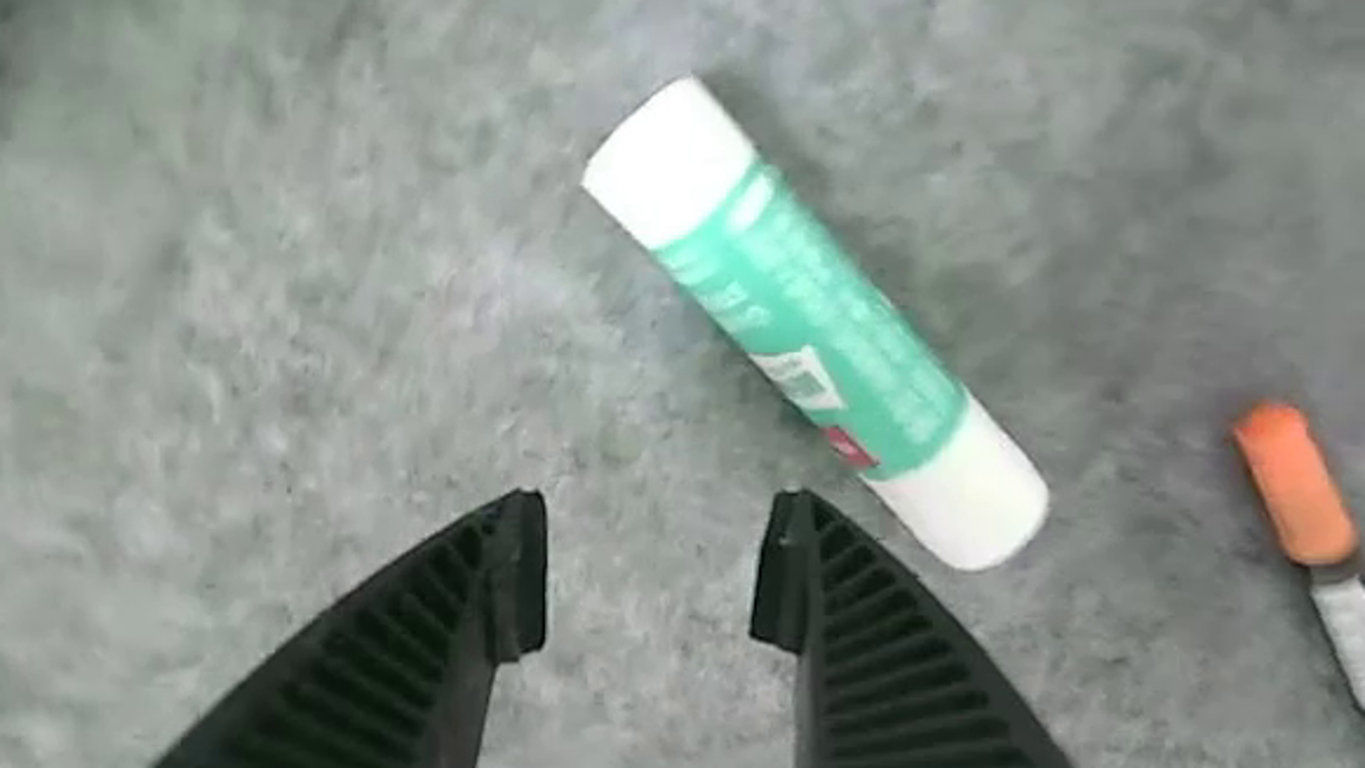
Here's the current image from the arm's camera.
The estimated depth of the glue stick from the camera is 15 centimeters.
To grasp the glue stick, the gripper must open about 2 centimeters.
From one end to the other, the glue stick is roughly 9 centimeters.
